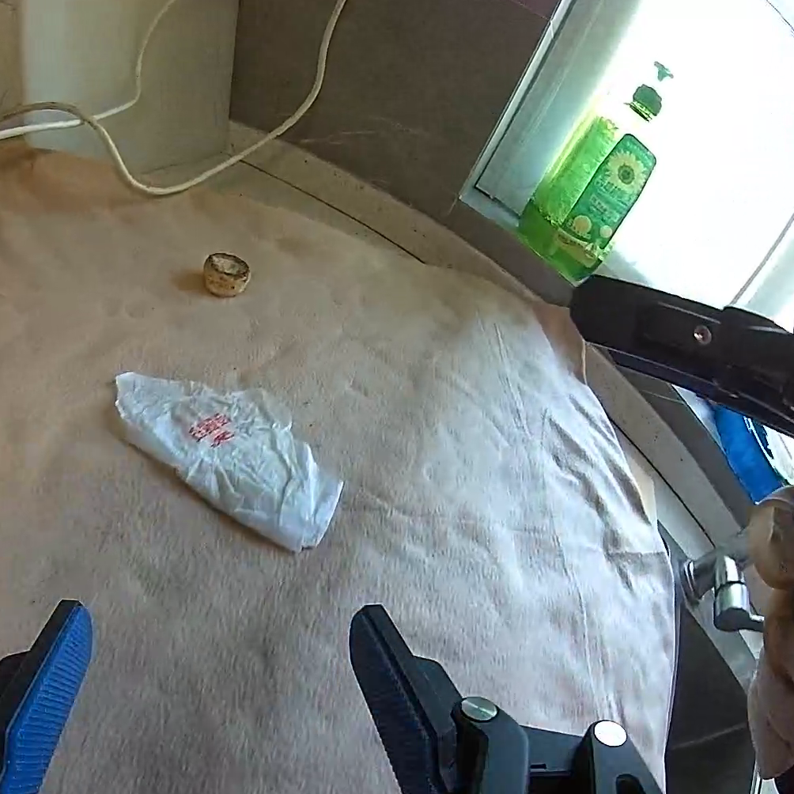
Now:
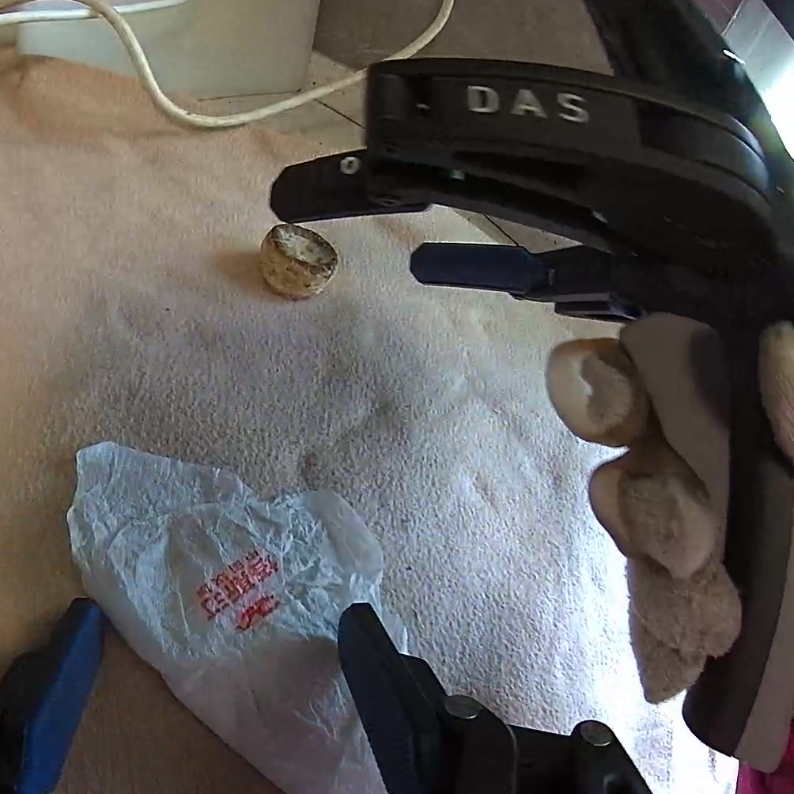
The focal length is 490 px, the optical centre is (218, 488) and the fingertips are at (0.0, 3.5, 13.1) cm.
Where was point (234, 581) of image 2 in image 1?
[208, 425]
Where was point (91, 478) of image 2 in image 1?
[125, 388]
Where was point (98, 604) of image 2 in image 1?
[135, 445]
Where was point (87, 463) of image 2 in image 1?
[121, 382]
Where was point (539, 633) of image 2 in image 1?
[406, 457]
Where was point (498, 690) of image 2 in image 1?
[380, 482]
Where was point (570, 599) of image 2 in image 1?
[429, 441]
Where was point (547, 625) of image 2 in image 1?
[412, 453]
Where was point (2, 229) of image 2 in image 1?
[42, 268]
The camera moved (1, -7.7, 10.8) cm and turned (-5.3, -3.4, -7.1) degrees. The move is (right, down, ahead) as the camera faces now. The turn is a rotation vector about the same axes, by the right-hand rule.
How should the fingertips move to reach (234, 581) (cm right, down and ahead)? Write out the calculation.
Match in image 1: (208, 425)
Lens distortion: small
Corrected for the turn = (208, 425) rotated by (5.3, 3.4, 7.1) degrees = (248, 379)
Shift in y = 379 - 581 = -202 px
Pixels from centre = 379 - 488 = -109 px
Depth = (focal length * move down - pixels from centre * move ahead) / shift = (490 * (-7.7) - (-109) * 10.8) / (-202) = (-3773 - (-1177.2)) / (-202) = -2595.8 / (-202) = 12.9 cm
Right of the camera = (x - centre x) * depth / focal length = (234 - 218) * 12.9 / 490 = 0.4 cm
Down from the camera = (y - centre y) * depth / focal length = (581 - 488) * 12.9 / 490 = 2.4 cm
From the fingertips = (right, down, depth) - fingertips = (0.4, 2.4, 12.9) - (0.0, 3.5, 13.1) = (0.4, -1.1, -0.2) cm
If I closed now, would that point be between the fingertips? maybe
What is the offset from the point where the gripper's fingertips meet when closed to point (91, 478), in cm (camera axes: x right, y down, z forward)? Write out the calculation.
Match in image 1: (125, 388)
Lens distortion: small
Corrected for the turn = (125, 388) rotated by (5.3, 3.4, 7.1) degrees = (169, 332)
Shift in y = 332 - 478 = -146 px
Pixels from centre = 332 - 488 = -156 px
Depth = (focal length * move down - pixels from centre * move ahead) / shift = (490 * (-7.7) - (-156) * 10.8) / (-146) = (-3773 - (-1684.8)) / (-146) = -2088.2 / (-146) = 14.3 cm
Right of the camera = (x - centre x) * depth / focal length = (91 - 218) * 14.3 / 490 = -3.7 cm
Down from the camera = (y - centre y) * depth / focal length = (478 - 488) * 14.3 / 490 = -0.3 cm
From the fingertips = (right, down, depth) - fingertips = (-3.7, -0.3, 14.3) - (0.0, 3.5, 13.1) = (-3.7, -3.8, 1.2) cm
If I closed now, would that point be between the fingertips? no
